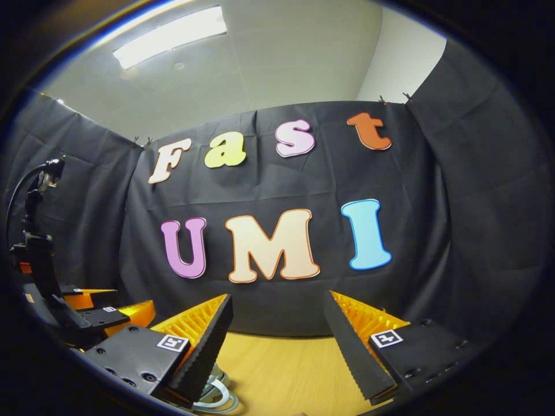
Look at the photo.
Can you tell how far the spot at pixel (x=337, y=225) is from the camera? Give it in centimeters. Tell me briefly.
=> Roughly 69.2 cm from the viewpoint.
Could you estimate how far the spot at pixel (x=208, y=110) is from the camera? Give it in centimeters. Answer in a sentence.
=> That's 215.0 cm.
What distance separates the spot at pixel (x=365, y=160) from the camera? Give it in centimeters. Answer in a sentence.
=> The depth is 75.6 cm.
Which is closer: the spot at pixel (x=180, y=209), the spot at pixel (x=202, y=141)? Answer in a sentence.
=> It's the spot at pixel (x=180, y=209).
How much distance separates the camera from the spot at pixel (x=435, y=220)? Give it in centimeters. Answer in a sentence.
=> It's roughly 61.3 cm from the lens.
